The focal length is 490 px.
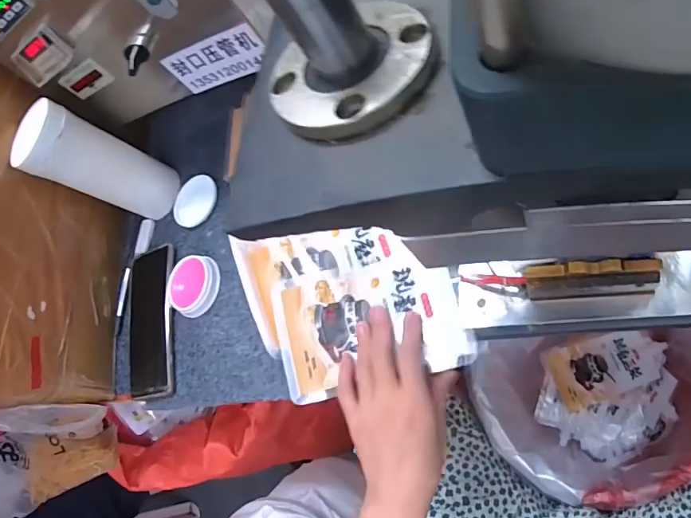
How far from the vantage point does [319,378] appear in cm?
40.7

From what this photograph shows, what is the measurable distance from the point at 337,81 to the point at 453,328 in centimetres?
27.8

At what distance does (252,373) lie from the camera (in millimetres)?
440

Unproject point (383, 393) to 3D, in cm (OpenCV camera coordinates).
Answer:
(2.7, 10.0, 35.9)

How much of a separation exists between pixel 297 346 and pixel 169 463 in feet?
1.366

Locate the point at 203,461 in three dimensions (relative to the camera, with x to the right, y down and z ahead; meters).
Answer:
(-0.212, 0.262, 0.622)

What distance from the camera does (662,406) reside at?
0.558 meters

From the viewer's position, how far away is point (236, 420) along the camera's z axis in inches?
25.21

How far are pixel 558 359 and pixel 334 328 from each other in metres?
0.380

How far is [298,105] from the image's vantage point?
14.2 cm

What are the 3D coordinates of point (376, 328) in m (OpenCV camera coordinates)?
(0.025, 0.055, 0.390)

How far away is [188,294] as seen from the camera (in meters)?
0.479

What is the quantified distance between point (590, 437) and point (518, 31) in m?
0.691

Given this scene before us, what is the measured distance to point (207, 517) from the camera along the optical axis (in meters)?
1.224

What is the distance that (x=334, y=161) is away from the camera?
0.138 metres

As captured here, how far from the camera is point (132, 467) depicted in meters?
0.731
